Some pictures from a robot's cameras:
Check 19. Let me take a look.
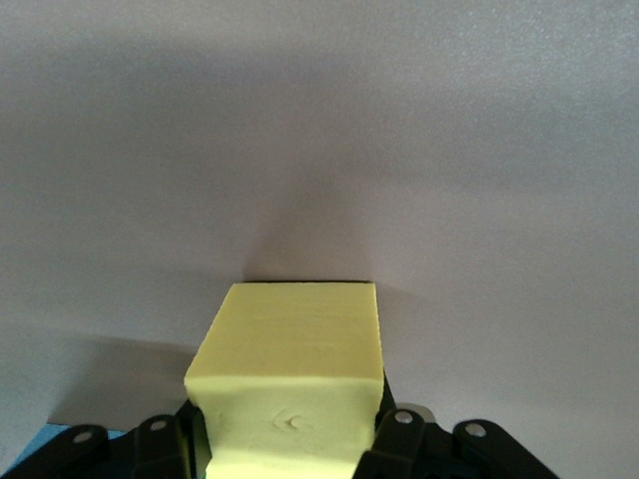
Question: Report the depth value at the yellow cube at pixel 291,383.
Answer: ~11.6cm

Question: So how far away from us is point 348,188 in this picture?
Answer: ~15.3cm

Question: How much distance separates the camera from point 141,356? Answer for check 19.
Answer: ~19.8cm

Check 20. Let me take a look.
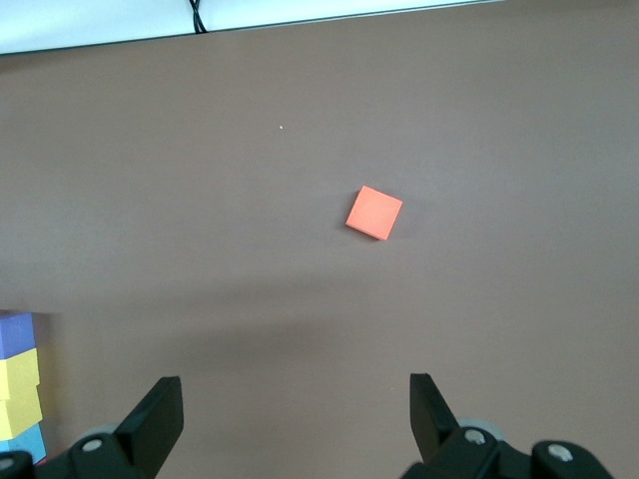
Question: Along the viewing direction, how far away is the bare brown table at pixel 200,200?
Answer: ~61.9cm

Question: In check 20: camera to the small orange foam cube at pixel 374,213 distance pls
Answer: ~55.4cm

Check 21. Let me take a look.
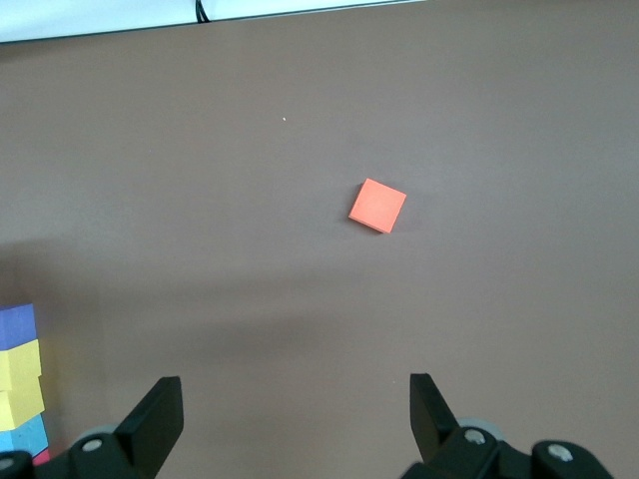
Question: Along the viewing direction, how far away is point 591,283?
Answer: ~60.1cm

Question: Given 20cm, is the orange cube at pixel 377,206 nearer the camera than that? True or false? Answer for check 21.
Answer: false

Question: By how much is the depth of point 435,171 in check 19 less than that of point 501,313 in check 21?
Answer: 46.0cm

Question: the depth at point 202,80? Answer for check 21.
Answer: ~60.9cm

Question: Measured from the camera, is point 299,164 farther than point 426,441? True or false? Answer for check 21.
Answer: true

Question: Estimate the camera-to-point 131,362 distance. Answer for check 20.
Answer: ~62.7cm

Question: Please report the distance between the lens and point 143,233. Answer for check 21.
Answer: ~62.0cm

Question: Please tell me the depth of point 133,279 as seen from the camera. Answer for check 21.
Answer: ~62.3cm

